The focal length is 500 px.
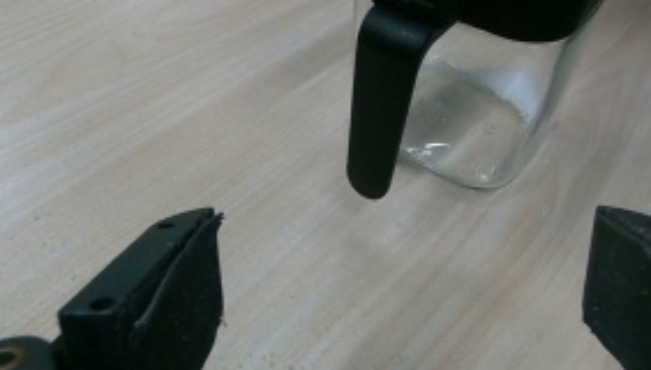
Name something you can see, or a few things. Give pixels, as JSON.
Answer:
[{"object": "jar", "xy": [476, 61]}]

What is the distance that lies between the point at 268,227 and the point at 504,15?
0.103 metres

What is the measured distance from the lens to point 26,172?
0.649ft

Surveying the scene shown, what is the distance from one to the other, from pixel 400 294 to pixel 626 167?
0.115 meters

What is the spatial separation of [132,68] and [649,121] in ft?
0.783

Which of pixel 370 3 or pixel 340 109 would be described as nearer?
pixel 370 3

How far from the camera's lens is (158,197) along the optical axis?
7.45 inches

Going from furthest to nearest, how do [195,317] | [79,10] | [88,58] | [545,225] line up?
[79,10], [88,58], [545,225], [195,317]

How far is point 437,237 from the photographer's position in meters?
0.177

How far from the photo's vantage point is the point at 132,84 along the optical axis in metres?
0.233

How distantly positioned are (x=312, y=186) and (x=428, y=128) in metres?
0.058

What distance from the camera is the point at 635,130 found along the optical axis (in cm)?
21.3

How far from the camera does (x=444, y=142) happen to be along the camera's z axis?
0.206 metres

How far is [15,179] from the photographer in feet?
0.641

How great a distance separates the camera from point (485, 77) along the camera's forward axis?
9.33 inches

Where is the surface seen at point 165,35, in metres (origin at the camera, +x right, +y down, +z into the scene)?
(-0.079, -0.074, 0.259)

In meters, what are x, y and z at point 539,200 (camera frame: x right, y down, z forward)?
(0.082, 0.006, 0.187)

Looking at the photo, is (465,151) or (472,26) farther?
(465,151)
